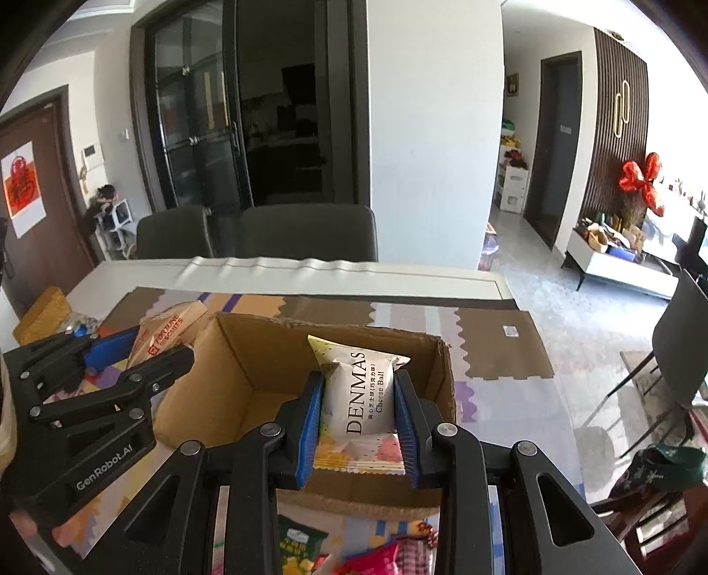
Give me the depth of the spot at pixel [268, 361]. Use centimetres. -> 29.0
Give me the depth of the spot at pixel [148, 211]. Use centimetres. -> 145.7
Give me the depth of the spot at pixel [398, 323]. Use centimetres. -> 45.7
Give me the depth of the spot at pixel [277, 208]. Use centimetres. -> 63.3
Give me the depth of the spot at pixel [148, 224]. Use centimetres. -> 74.2
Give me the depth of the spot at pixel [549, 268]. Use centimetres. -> 192.4
